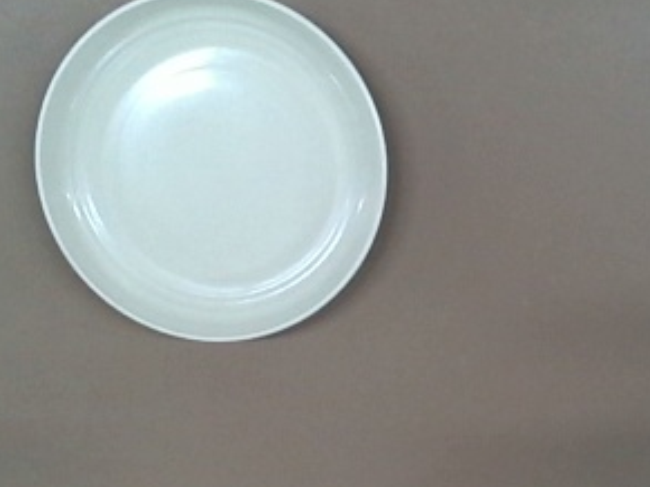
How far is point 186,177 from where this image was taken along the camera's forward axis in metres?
0.525

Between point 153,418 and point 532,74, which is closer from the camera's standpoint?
point 532,74

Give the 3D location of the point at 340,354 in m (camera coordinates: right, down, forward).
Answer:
(0.010, 0.070, 0.542)

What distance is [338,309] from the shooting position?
53.8cm

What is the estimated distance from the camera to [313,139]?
20.34 inches

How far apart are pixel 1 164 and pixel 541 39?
0.327 meters

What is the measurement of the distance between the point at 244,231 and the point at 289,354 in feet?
0.270

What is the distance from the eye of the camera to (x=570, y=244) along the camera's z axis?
525 mm

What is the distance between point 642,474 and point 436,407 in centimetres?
14.5

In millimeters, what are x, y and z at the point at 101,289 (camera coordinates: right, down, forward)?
(-132, 28, 522)

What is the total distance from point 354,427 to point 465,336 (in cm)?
9.3

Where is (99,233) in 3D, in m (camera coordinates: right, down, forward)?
(-0.133, -0.005, 0.527)

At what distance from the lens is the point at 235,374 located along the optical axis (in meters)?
0.548

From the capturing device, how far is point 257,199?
525 millimetres

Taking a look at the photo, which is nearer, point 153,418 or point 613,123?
point 613,123

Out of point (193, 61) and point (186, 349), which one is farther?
point (186, 349)

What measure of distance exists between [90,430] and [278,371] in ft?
0.423

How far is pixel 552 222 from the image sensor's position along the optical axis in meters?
0.523

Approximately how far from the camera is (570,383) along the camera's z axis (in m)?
0.537

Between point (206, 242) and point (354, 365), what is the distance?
0.118 meters

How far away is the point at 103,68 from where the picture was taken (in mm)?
509
